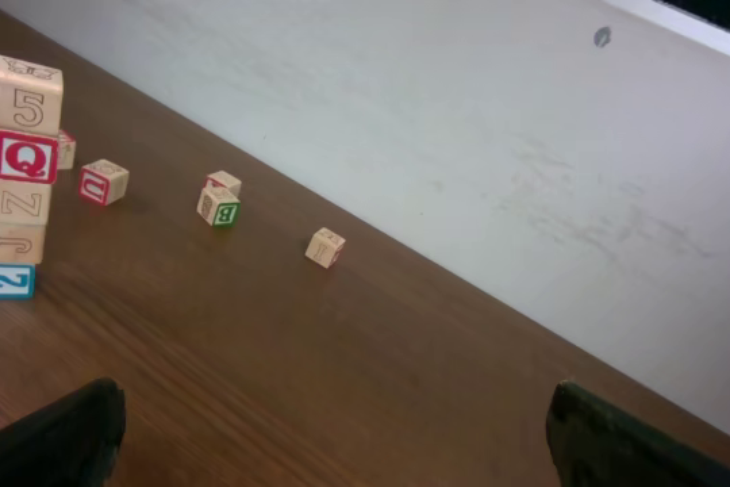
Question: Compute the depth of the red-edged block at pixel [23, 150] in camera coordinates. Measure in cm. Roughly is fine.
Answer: 24 centimeters.

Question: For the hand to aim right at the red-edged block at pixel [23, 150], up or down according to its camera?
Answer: Up.

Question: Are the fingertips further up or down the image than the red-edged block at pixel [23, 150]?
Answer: Down.

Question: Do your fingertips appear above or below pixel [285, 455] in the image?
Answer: Above.

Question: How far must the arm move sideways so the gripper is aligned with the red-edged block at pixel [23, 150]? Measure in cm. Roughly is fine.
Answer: Left 17 centimeters.

